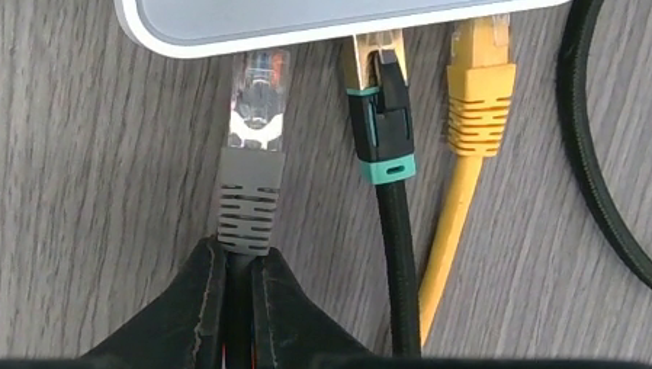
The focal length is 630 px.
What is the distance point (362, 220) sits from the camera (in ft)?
0.536

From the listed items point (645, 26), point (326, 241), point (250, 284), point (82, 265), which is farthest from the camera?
point (645, 26)

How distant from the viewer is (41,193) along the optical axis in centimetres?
13.2

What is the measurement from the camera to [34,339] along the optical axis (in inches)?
5.45

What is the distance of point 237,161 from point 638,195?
5.11 inches

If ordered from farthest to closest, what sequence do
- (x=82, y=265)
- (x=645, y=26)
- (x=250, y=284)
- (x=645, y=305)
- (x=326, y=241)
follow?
(x=645, y=305) → (x=645, y=26) → (x=326, y=241) → (x=82, y=265) → (x=250, y=284)

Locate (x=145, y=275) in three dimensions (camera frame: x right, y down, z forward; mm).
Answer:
(-43, 22, 145)

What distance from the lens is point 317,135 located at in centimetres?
15.3

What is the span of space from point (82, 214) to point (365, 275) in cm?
7.4

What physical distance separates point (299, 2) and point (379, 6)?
0.055 feet

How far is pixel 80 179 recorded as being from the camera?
134 mm

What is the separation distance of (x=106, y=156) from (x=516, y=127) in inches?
4.19

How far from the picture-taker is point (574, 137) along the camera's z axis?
0.176 meters

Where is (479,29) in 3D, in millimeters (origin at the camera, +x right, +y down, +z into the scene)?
(34, -35, 148)

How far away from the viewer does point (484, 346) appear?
189 mm

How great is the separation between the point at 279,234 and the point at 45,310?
5.8 cm

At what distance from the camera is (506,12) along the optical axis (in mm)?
150

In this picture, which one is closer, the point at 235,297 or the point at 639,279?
the point at 235,297

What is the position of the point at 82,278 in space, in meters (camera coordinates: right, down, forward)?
(-0.056, 0.022, 0.139)

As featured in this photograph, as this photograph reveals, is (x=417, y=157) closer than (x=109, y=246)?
No

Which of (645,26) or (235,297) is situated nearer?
(235,297)

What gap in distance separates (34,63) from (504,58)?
105mm

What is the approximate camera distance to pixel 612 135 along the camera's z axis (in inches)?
7.36
